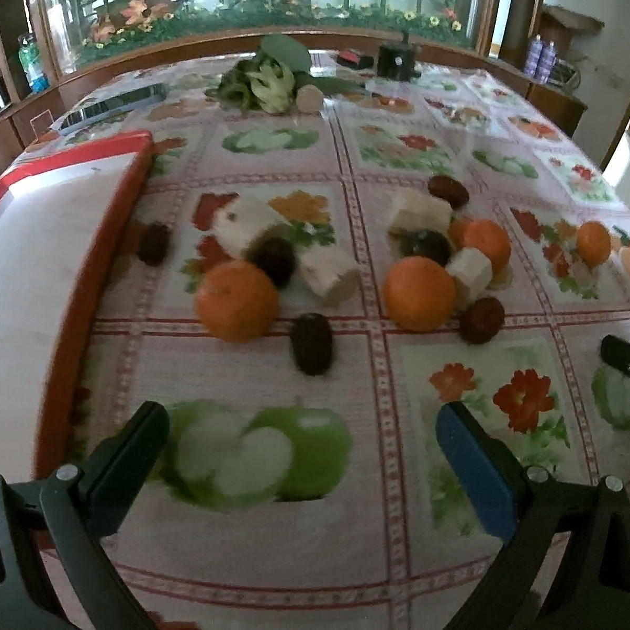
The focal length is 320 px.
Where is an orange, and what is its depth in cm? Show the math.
Position in the image: (235, 302)
Edge pixels: (211, 269), (261, 334)
Apparent span = √((261 - 211)² + (334 - 269)²) = 82 px
True span ≈ 3.5 cm
Depth = focal length · true span / apparent span = 320 · 3.5 / 82 = 13.7 cm
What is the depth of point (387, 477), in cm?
11.5
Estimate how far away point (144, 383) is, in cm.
13.6
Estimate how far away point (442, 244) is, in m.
0.158
